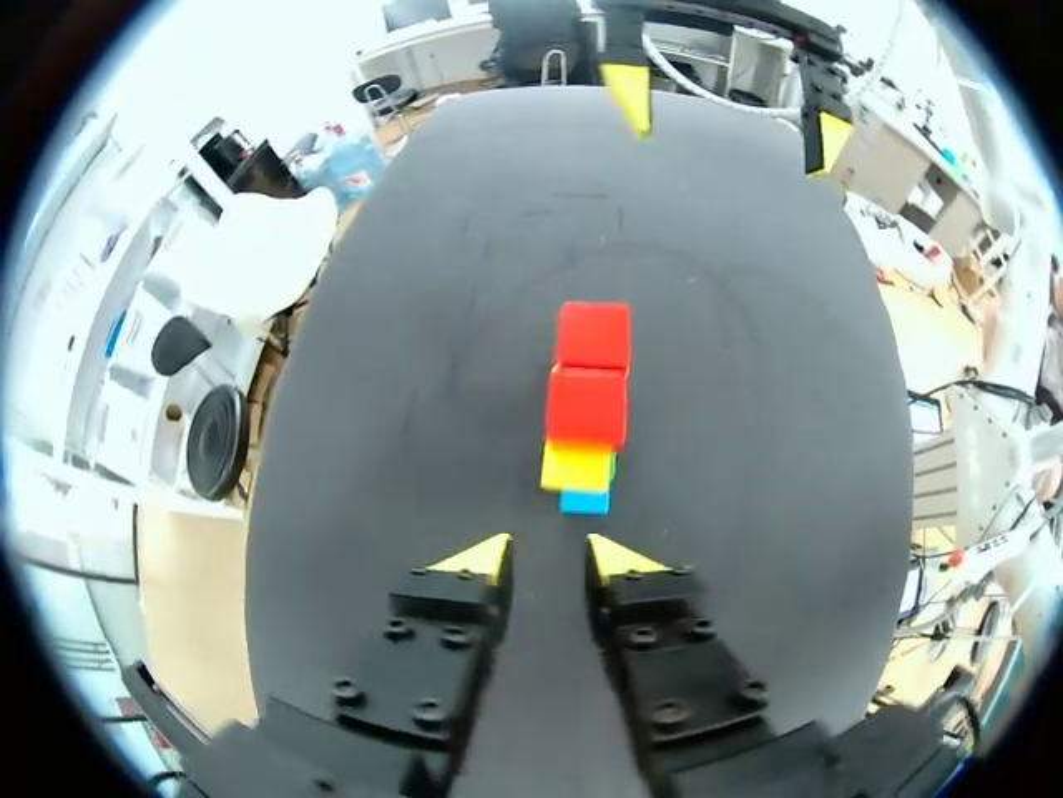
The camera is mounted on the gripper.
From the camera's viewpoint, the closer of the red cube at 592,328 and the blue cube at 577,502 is the red cube.
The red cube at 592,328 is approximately 0.031 metres in width.
